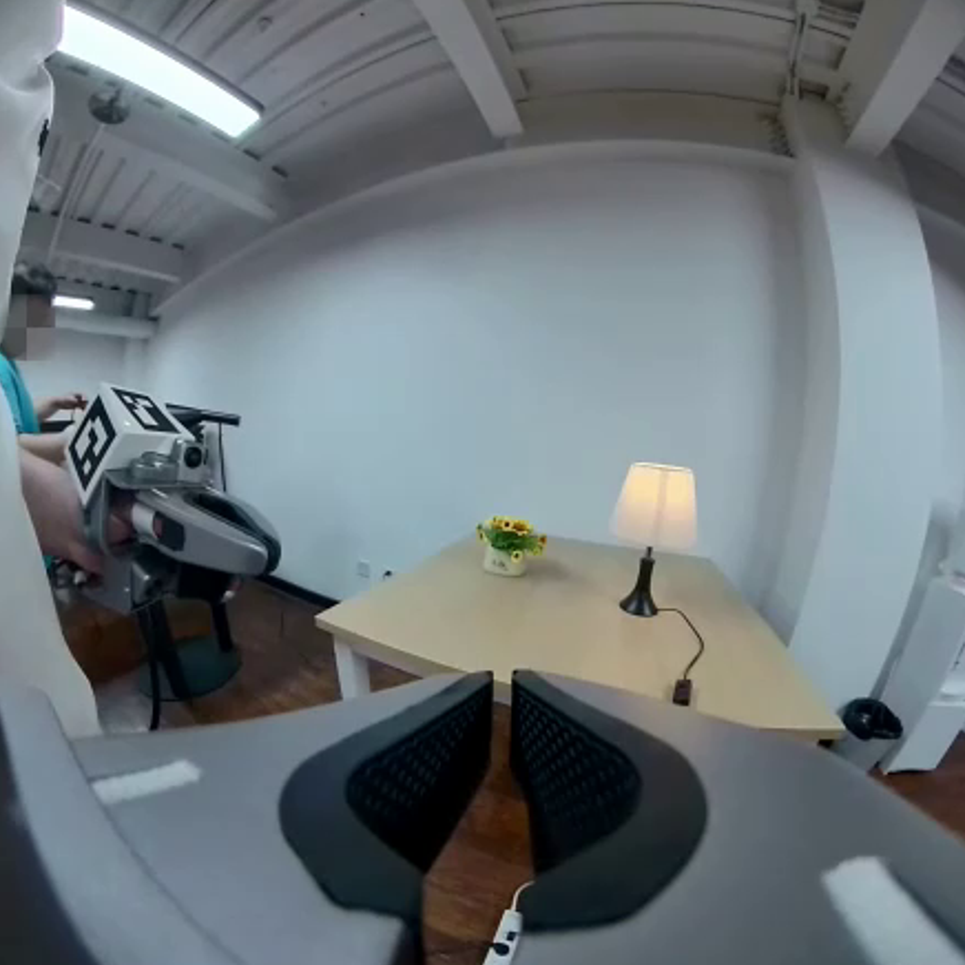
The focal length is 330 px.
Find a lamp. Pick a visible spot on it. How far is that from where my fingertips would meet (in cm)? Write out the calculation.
Where the fingertips would meet: pixel (490, 668), depth ≈ 10.7 cm
Lamp: pixel (656, 514), depth ≈ 66.4 cm
Ahead = object depth − fingertip depth = 66.4 − 10.7 = 55.7 cm
Right of the fingertips ≈ 31.1 cm
Down from the fingertips ≈ -4.8 cm
Distance = √(ahead² + right² + down²) = √(55.7² + 31.1² + (-4.8)²) = 64.0 cm
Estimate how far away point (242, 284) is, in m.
1.840
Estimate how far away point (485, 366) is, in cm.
142.8
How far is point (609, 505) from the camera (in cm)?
137.4
